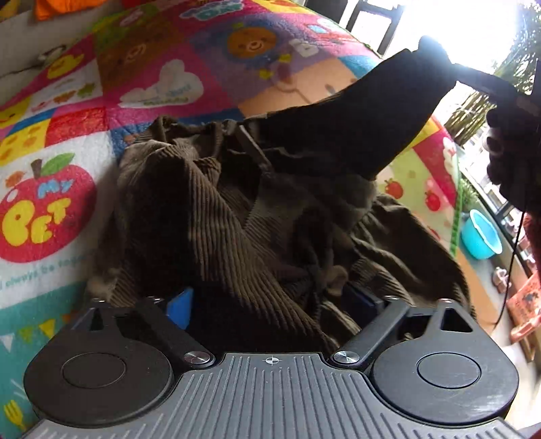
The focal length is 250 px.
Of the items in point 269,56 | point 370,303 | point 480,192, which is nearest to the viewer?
point 370,303

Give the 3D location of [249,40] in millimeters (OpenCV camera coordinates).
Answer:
(-36, -314, 347)

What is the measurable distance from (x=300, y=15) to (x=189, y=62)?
26.9cm

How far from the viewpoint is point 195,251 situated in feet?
0.408

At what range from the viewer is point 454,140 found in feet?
4.324

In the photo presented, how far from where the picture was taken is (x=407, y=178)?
31.6 cm

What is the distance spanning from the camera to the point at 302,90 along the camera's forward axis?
0.343 meters

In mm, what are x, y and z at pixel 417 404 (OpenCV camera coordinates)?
(33, 41, 39)

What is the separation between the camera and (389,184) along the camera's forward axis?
1.028 feet

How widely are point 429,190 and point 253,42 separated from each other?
366mm

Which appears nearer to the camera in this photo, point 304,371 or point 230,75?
point 304,371

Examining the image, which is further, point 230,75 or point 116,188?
point 230,75

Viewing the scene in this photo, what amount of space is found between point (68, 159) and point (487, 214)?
2194mm

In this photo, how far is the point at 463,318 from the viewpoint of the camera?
0.071m

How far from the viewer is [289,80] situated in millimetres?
345

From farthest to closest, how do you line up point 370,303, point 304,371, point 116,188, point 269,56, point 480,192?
point 480,192
point 269,56
point 116,188
point 370,303
point 304,371

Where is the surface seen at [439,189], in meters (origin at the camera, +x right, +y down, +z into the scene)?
(0.249, -0.052, 0.312)

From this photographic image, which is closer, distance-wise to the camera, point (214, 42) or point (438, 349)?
point (438, 349)

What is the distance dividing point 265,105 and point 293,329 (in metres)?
0.325

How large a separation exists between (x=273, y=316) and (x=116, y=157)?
23.6 centimetres

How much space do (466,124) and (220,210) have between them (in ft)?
6.014

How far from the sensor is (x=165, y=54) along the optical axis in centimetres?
36.0

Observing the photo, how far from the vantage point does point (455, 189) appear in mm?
314
